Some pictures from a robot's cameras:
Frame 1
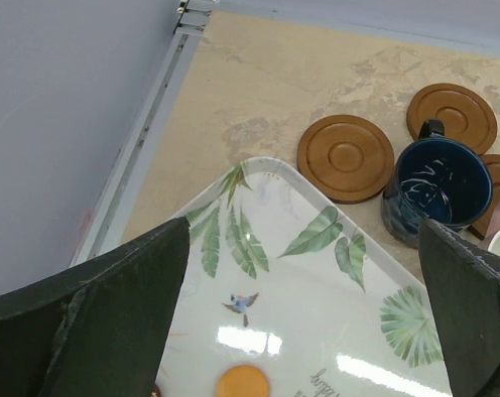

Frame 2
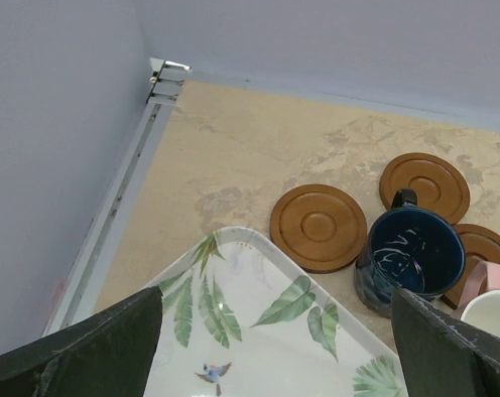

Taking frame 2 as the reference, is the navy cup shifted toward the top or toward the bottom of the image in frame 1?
toward the top
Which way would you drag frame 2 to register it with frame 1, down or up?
up
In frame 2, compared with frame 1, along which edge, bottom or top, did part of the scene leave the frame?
bottom
